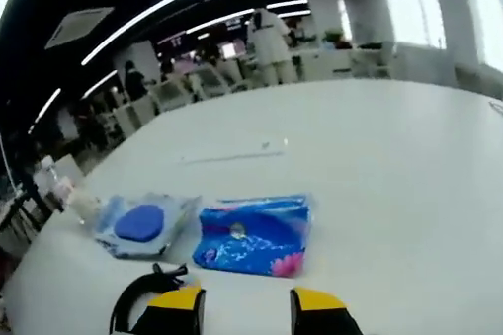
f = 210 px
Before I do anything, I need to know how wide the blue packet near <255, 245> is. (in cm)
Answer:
8.2 centimeters
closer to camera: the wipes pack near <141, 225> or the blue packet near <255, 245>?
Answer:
The blue packet
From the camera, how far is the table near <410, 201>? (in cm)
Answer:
20.6 centimeters
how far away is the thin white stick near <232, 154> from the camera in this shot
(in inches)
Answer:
16.4 inches
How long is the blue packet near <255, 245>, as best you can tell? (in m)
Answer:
0.119 meters
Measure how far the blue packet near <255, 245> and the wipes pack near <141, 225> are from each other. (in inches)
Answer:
7.3 inches
